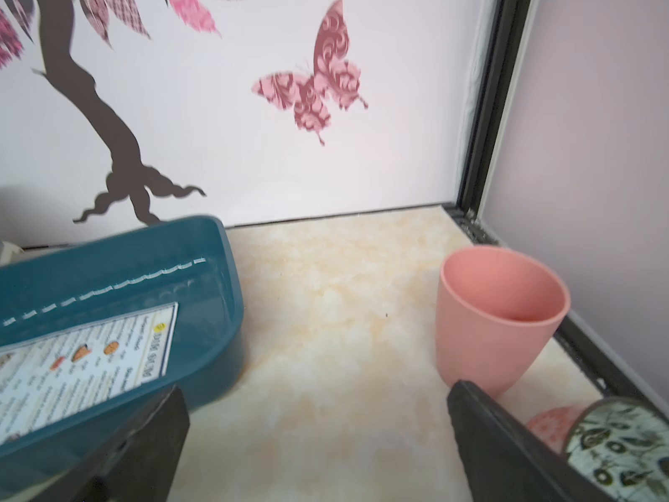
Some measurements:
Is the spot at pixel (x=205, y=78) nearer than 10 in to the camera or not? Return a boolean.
False
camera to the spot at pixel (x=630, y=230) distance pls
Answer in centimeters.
28.8 cm.
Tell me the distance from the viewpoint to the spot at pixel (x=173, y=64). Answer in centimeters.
39.3 cm.
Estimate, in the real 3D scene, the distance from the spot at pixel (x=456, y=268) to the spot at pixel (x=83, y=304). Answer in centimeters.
44.4 cm.
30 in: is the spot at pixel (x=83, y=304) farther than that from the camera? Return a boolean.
False
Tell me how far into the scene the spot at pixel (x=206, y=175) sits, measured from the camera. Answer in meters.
0.481 m.
